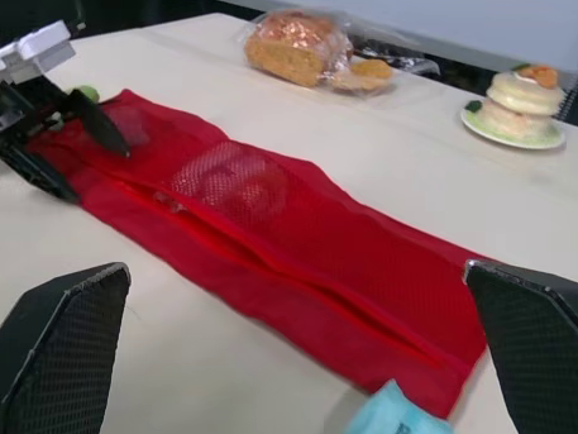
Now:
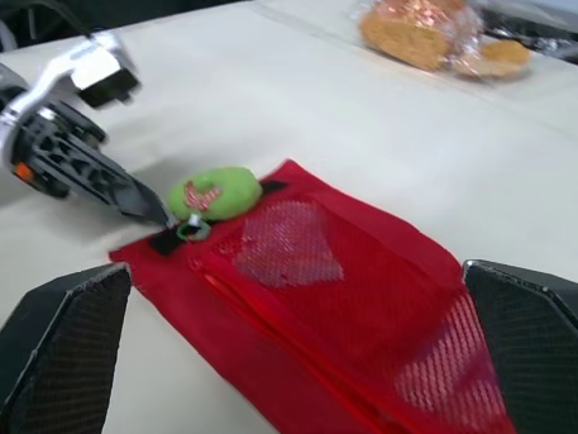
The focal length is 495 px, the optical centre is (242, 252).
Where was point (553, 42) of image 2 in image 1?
[411, 60]
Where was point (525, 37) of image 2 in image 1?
[388, 56]
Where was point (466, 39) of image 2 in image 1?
[337, 58]
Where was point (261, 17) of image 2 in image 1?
[151, 42]
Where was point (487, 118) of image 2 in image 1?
[361, 125]
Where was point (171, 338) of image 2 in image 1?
hidden
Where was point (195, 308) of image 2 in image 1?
hidden
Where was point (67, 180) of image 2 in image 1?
moved
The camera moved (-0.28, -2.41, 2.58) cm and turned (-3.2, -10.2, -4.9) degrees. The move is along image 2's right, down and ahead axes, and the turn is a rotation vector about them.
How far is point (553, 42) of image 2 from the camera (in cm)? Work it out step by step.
Match in image 1: (411, 60)
Lens distortion: too large to triangulate
Depth ≈ 59.1 cm
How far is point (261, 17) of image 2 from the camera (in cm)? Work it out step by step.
Match in image 1: (151, 42)
Lens distortion: small
With the camera's turn undone = (151, 42) rotated by (3.2, 10.2, 4.9) degrees = (258, 8)
Shift in y = 8 - 17 = -9 px, too small to triangulate
Depth ≈ 73.5 cm
